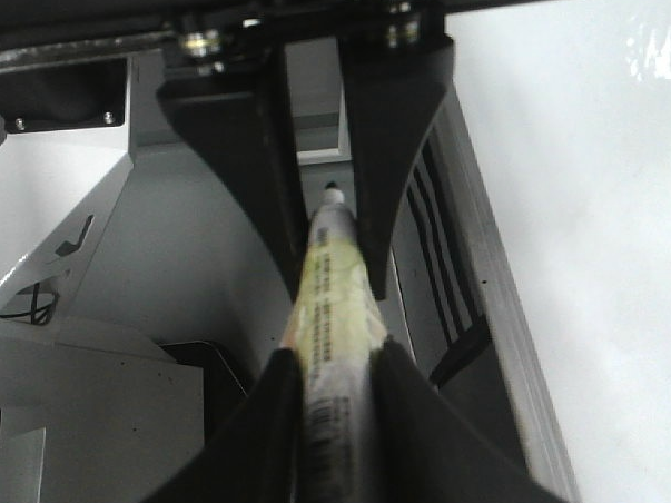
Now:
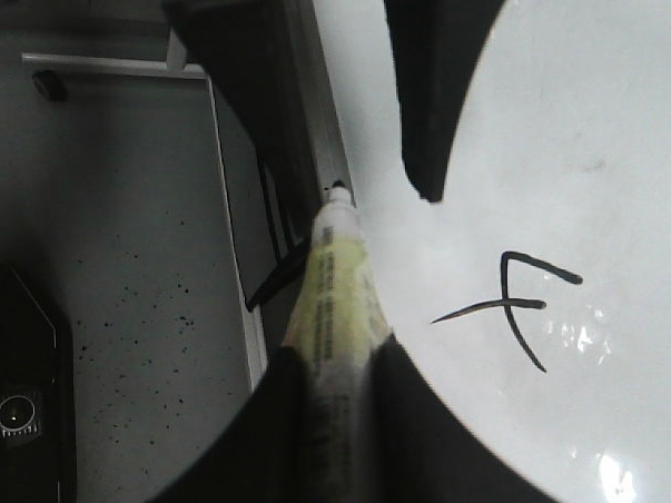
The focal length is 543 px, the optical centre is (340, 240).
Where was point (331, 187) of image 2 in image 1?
[490, 279]
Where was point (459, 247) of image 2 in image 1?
[654, 348]
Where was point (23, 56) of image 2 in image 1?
hidden
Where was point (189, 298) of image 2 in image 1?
hidden
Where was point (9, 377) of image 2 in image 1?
hidden
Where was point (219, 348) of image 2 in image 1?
hidden
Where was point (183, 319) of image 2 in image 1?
hidden
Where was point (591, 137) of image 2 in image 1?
out of view
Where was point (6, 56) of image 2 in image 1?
hidden
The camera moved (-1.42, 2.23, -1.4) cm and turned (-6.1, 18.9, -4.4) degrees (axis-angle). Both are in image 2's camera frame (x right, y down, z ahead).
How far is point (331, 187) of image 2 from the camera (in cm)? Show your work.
Same point in image 1: (490, 279)
Lens distortion: small
Corrected for the turn = (490, 279) rotated by (6.1, -18.9, 4.4) degrees = (306, 225)
Shift in y = 225 - 187 = 38 px
Pixels from centre = 225 - 240 = -15 px
Depth = (focal length · move down - pixels from centre · move ahead) / shift = (543 · 2.23 - (-15) · (-1.4)) / 38 = (1210.89 - 21) / 38 = 1189.89 / 38 = 31.3 cm
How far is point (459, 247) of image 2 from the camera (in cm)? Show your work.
Same point in image 1: (654, 348)
Lens distortion: small
Corrected for the turn = (654, 348) rotated by (6.1, -18.9, 4.4) degrees = (438, 294)
Shift in y = 294 - 247 = 47 px
Pixels from centre = 294 - 240 = 54 px
Depth = (focal length · move down - pixels from centre · move ahead) / shift = (543 · 2.23 - 54 · (-1.4)) / 47 = (1210.89 - (-75.6)) / 47 = 1286.49 / 47 = 27.4 cm
